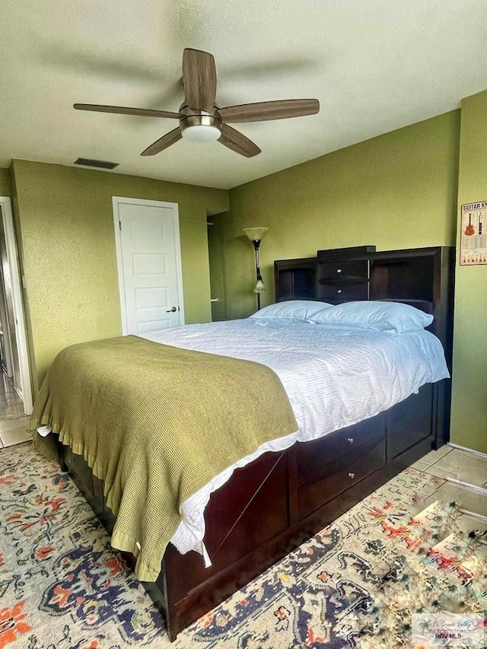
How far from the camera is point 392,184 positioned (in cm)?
315

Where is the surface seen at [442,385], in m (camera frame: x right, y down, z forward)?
(1.52, 0.47, 2.83)

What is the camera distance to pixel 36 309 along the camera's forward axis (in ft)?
11.7

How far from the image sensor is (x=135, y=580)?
1667mm

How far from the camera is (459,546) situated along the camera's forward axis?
1.82 meters

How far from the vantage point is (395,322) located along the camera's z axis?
8.28 ft

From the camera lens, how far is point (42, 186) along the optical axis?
139 inches

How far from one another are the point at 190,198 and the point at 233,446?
380 centimetres

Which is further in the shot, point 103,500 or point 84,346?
point 84,346

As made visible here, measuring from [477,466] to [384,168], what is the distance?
8.03ft

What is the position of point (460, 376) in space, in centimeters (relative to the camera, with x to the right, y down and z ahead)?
(163, 39, 277)

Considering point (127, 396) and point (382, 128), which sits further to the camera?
point (382, 128)

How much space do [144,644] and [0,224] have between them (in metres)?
4.84

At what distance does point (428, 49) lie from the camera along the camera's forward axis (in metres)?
1.98

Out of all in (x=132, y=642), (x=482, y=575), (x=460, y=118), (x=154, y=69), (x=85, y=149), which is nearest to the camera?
(x=132, y=642)

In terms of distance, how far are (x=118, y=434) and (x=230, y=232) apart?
400cm

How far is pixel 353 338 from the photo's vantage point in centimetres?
238

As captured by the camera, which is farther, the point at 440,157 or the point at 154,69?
the point at 440,157

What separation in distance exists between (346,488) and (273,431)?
2.72 feet

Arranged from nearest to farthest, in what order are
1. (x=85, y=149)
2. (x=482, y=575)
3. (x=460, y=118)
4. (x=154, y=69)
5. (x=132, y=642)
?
(x=132, y=642)
(x=482, y=575)
(x=154, y=69)
(x=460, y=118)
(x=85, y=149)

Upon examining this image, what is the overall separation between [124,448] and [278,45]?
207 cm

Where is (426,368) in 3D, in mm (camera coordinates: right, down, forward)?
(1224, 295, 2469)

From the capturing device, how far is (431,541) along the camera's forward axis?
1859mm
